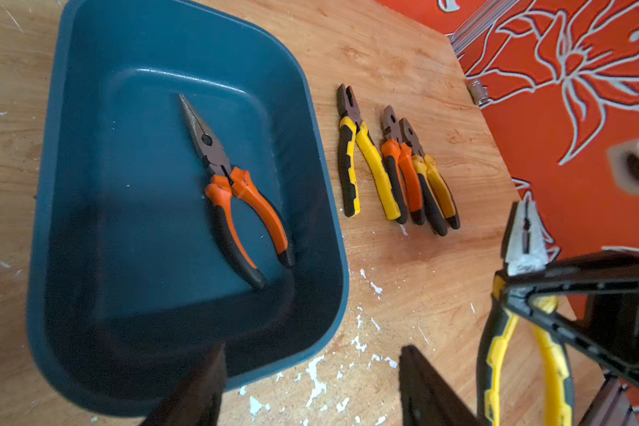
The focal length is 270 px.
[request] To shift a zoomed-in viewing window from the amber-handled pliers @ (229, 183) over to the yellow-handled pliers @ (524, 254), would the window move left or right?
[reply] right
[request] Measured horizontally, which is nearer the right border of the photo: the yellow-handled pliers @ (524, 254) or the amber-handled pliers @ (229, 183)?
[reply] the yellow-handled pliers
